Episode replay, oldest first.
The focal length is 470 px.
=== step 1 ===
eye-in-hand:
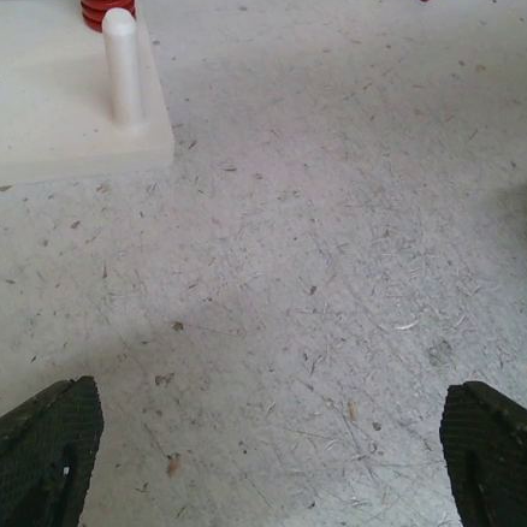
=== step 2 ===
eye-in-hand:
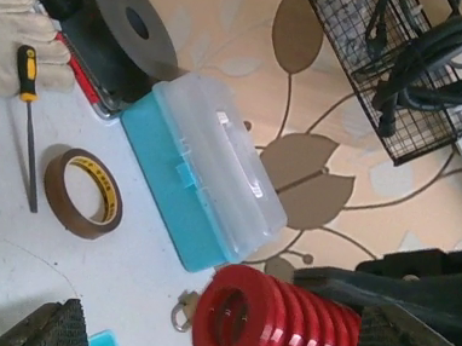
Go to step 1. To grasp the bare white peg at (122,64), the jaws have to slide left.
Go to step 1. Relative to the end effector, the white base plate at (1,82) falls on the left.
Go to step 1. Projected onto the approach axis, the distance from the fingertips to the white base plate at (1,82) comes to 7 inches.
